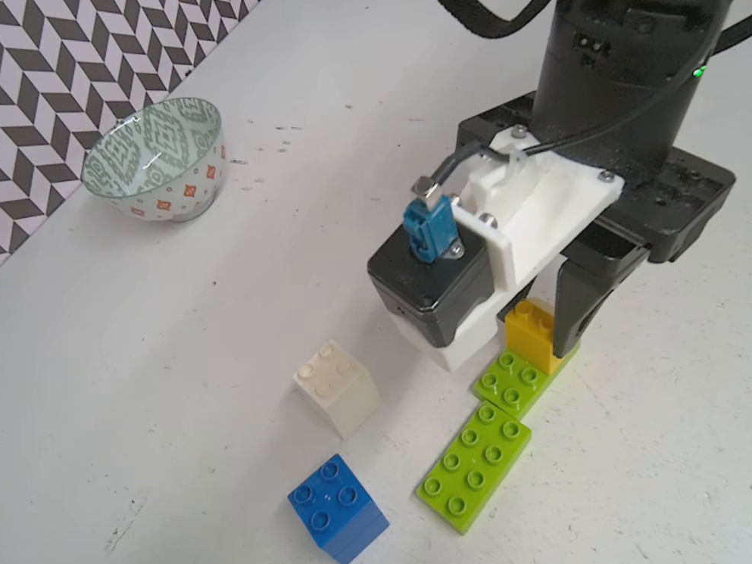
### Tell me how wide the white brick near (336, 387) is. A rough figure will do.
0.03m

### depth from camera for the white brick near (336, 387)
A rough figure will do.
0.27m

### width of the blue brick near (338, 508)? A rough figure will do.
0.03m

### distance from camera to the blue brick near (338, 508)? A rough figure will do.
0.24m

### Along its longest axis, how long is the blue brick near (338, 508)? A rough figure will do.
0.04m

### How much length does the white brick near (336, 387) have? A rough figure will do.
0.05m

